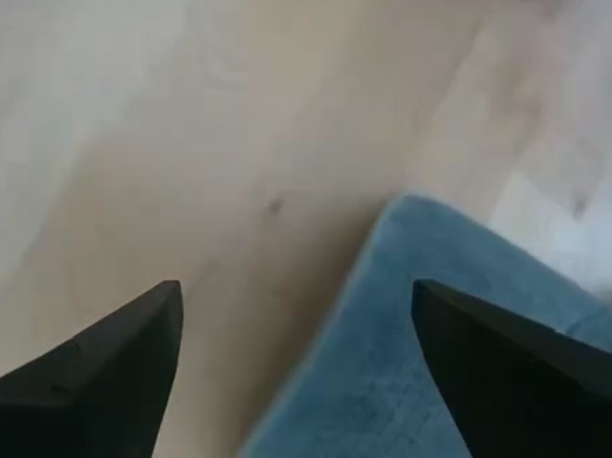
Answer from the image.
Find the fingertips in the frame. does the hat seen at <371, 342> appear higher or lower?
lower

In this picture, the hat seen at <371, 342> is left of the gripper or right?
right

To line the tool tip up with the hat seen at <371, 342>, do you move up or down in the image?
down

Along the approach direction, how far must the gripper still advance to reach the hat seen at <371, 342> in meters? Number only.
0.042

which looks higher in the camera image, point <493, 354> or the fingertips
the fingertips

